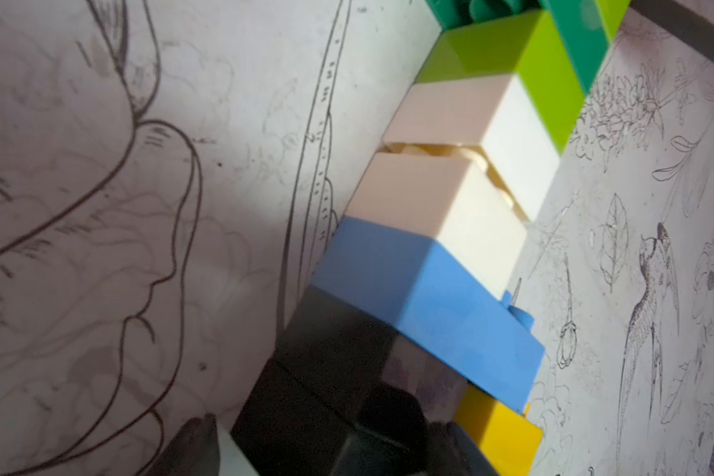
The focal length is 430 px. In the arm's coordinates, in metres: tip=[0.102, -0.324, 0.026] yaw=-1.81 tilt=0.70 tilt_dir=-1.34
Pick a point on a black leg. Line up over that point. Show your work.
Black leg: pixel (328, 424)
Going straight down, the gripper lands at: (324, 446)
Offset right in the image ~ -0.003 m
Offset up in the image ~ 0.009 m
Image right, in the arm's axes = (cos(yaw), sin(yaw)) = (cos(-1.81), sin(-1.81)) = (-0.237, -0.972)
Image up, in the arm's axes = (-sin(yaw), cos(yaw)) = (0.972, -0.237)
Move = offset right * image right + offset up * image up = -0.003 * (-0.237, -0.972) + 0.009 * (0.972, -0.237) = (0.009, 0.001) m
Goal = tip + move = (0.102, -0.324) + (0.009, 0.001) = (0.111, -0.323) m
Length of the move = sqrt(0.009**2 + 0.001**2) = 0.009 m
Already lined up (within 0.02 m)? 0.009 < 0.02, so yes
